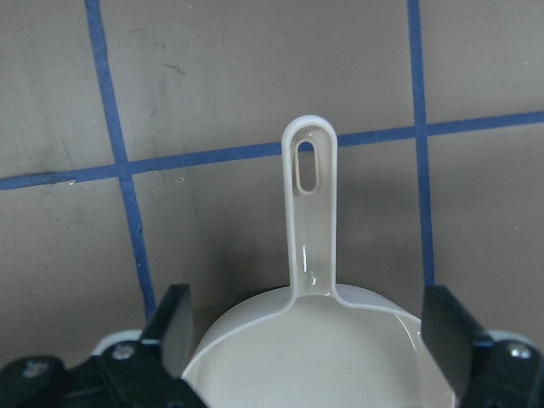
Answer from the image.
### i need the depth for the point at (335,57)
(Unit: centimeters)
approximately 30.4 centimeters

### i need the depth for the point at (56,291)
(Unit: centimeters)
approximately 31.1 centimeters

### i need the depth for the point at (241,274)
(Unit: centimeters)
approximately 32.2 centimeters

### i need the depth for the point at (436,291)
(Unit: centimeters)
approximately 13.8 centimeters

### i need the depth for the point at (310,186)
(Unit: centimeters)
approximately 31.7 centimeters

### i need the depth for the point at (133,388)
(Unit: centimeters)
approximately 8.8 centimeters

